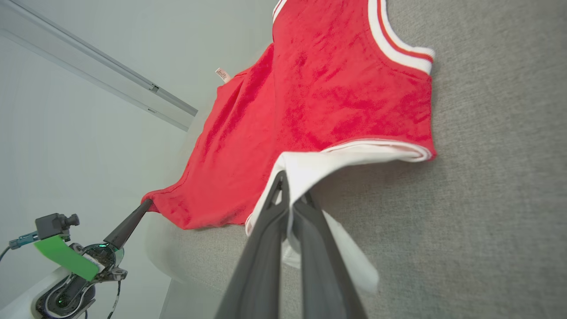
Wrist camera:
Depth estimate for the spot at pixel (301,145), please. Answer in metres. 0.200 meters
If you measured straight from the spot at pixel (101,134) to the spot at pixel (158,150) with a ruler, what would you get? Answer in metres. 0.221 meters
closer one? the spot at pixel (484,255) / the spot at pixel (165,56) the spot at pixel (484,255)
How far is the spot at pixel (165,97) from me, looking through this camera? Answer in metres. 1.074 meters
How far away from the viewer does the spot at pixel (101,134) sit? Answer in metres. 0.859 meters
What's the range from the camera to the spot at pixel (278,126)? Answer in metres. 0.231 meters
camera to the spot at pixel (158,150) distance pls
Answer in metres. 1.000 meters
